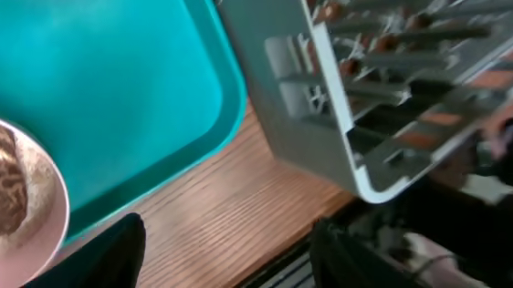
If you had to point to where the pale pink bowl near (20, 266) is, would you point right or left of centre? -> Left.
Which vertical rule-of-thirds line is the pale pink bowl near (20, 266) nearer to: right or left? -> Left.
